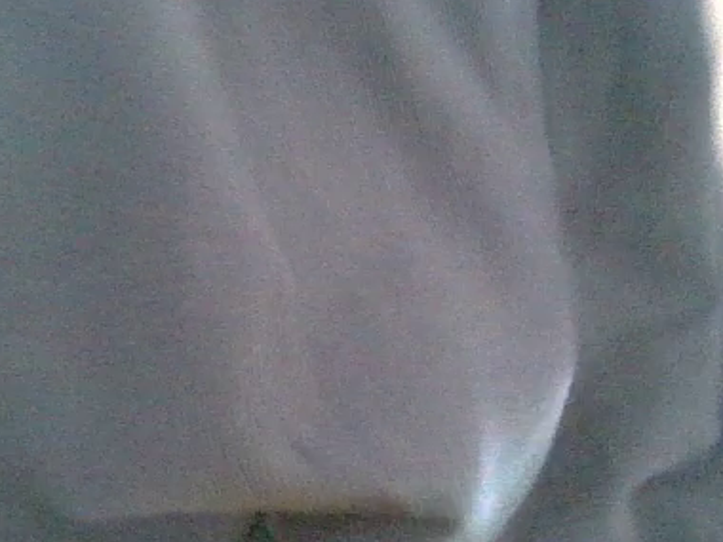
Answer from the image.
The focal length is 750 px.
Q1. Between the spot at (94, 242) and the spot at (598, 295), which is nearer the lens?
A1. spot at (94, 242)

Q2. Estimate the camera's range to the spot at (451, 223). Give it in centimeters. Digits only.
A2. 12.7

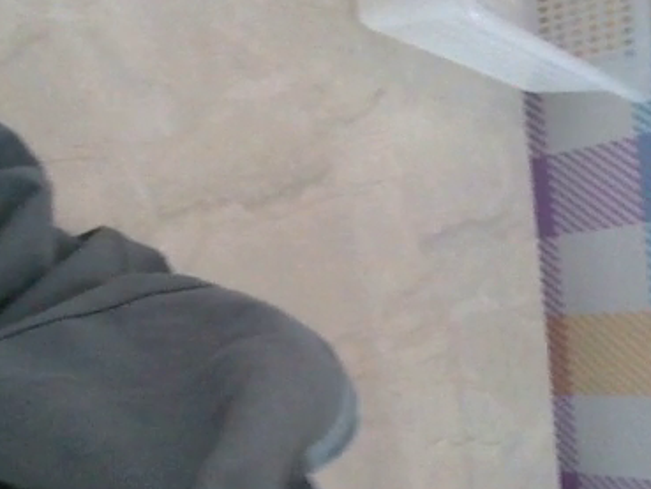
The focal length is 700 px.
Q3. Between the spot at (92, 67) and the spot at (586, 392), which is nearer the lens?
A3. spot at (92, 67)

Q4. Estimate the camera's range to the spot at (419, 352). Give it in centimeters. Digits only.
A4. 54.9

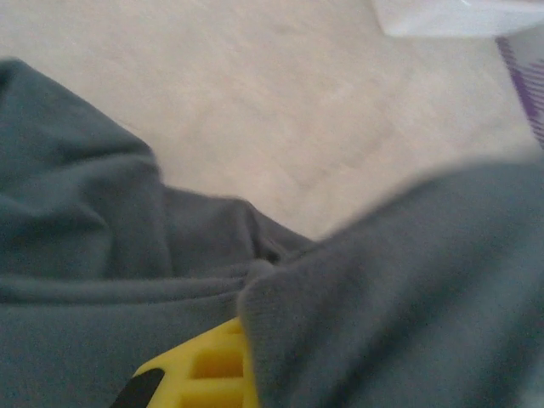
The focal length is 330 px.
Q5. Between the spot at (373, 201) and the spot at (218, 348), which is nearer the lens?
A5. spot at (218, 348)

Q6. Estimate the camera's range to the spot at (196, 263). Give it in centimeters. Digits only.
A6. 23.6

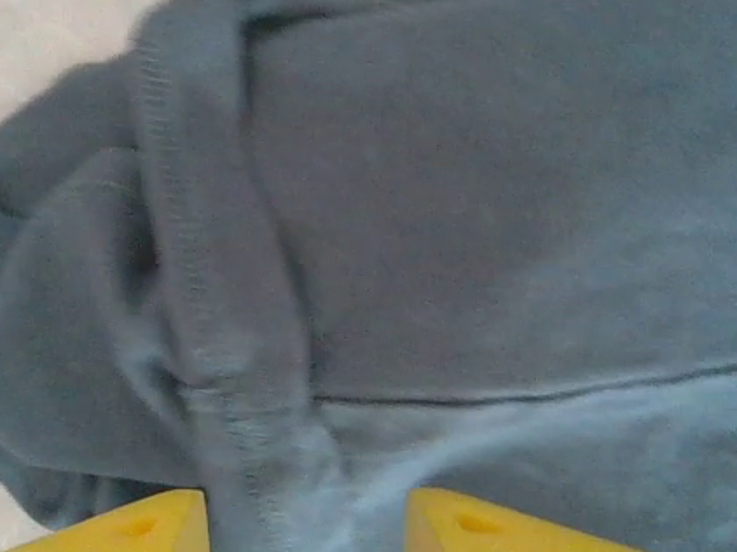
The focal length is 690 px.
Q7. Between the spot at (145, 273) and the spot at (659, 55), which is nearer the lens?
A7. spot at (659, 55)

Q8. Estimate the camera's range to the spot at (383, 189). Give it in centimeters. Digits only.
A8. 13.7

